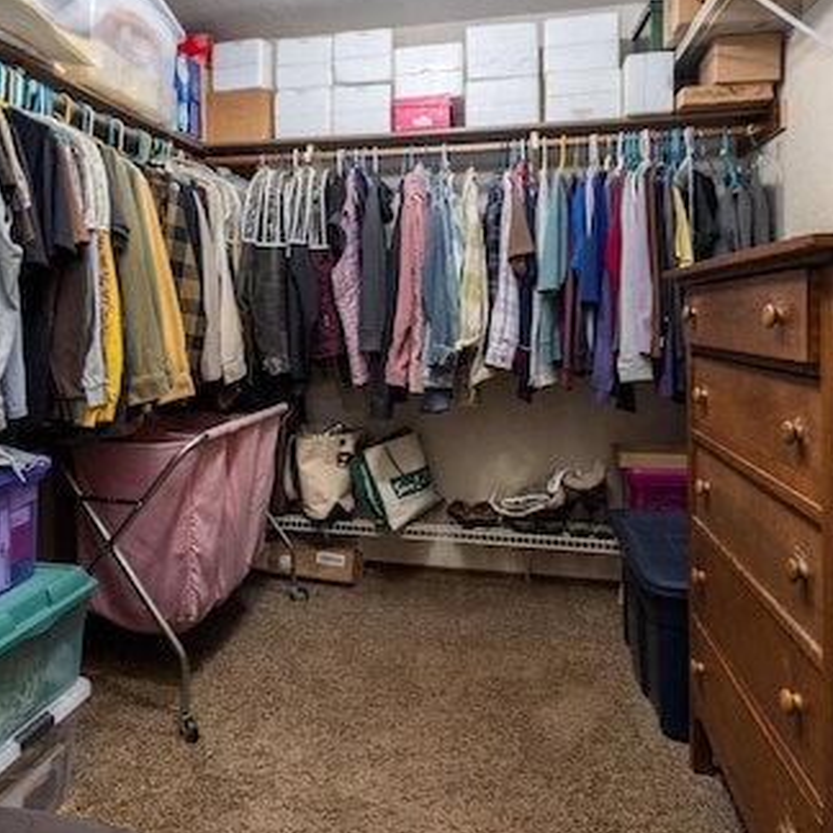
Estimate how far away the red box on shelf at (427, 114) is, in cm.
241.0
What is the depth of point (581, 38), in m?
2.289
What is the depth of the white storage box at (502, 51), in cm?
236.5
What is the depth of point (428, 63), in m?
2.445
